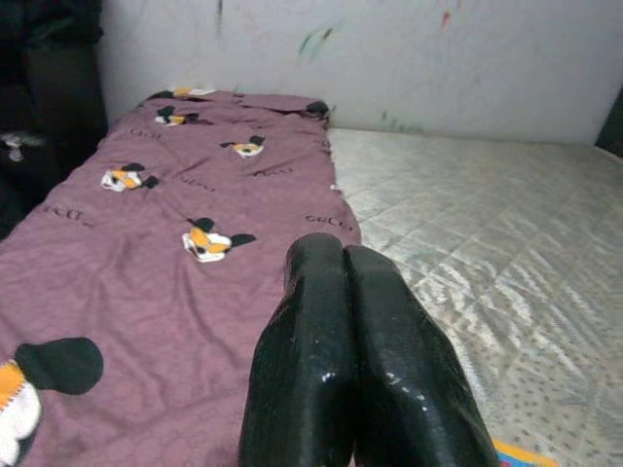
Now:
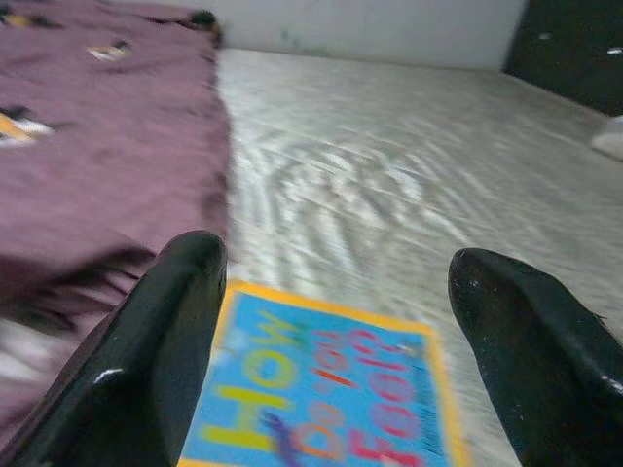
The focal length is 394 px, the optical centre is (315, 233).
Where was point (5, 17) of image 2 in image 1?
[170, 118]
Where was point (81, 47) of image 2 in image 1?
[229, 145]
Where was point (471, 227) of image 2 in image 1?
[581, 356]
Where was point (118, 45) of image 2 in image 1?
[255, 141]
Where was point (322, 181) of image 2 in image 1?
[445, 298]
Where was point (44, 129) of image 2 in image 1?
[229, 243]
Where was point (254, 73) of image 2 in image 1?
[363, 161]
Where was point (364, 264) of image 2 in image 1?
[493, 392]
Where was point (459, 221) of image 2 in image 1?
[569, 347]
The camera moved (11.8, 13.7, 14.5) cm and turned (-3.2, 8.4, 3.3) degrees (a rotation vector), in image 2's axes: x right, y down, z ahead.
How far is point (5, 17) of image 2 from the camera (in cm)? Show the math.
In image 1: (170, 118)
Lens distortion: small
With the camera's turn undone = (170, 118) rotated by (3.2, -8.4, -3.3) degrees = (89, 96)
Shift in x = 89 - 5 = 84 px
Pixels from centre = 89 - 315 = -226 px
Depth = (focal length · move right - pixels from centre · move ahead) / shift = (394 · 11.8 - (-226) · 14.5) / 84 = (4649.2 - (-3277)) / 84 = 7926.2 / 84 = 94.4 cm
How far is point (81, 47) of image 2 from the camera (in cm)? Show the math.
In image 1: (229, 145)
Lens distortion: small
With the camera's turn undone = (229, 145) rotated by (3.2, -8.4, -3.3) degrees = (158, 124)
Shift in x = 158 - 81 = 77 px
Pixels from centre = 158 - 315 = -157 px
Depth = (focal length · move right - pixels from centre · move ahead) / shift = (394 · 11.8 - (-157) · 14.5) / 77 = (4649.2 - (-2276.5)) / 77 = 6925.7 / 77 = 89.9 cm
